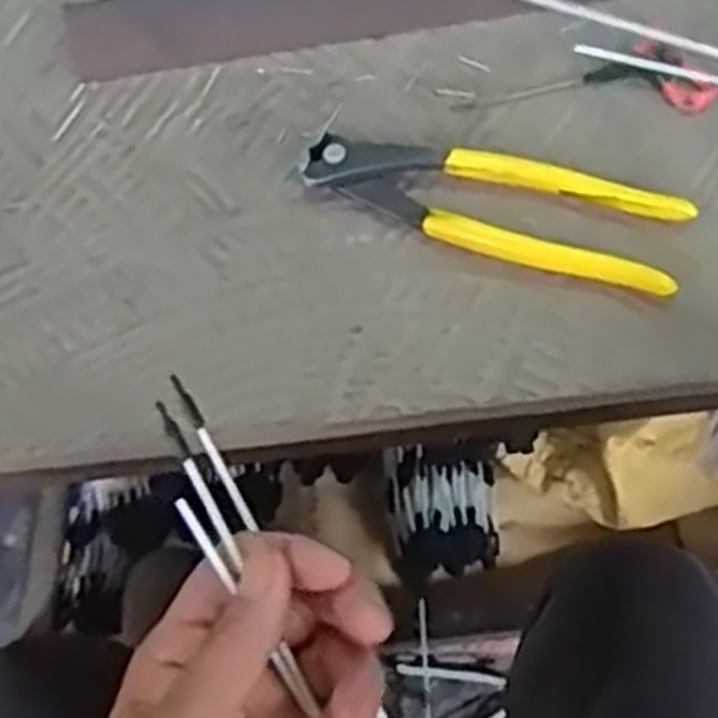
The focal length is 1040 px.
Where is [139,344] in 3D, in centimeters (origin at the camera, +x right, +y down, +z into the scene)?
(-8.5, -0.8, 43.6)

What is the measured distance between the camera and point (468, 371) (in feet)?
1.34

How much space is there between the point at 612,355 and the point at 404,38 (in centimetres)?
19.0

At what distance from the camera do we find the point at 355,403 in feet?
1.35

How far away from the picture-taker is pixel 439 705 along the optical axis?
113.6 centimetres

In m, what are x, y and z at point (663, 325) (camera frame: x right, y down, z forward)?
(0.120, -0.013, 0.401)

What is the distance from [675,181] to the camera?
430 millimetres

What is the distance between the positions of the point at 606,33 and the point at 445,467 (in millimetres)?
614

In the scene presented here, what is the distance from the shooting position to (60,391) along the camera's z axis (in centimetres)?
43.4

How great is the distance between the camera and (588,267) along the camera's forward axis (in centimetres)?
41.2

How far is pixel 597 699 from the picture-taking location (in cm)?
58.0

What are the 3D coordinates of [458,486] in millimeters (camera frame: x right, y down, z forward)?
(99, 118, 1023)

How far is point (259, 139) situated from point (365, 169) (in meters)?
0.06

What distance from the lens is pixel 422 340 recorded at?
41.8 centimetres

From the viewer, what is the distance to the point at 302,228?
44.7 centimetres
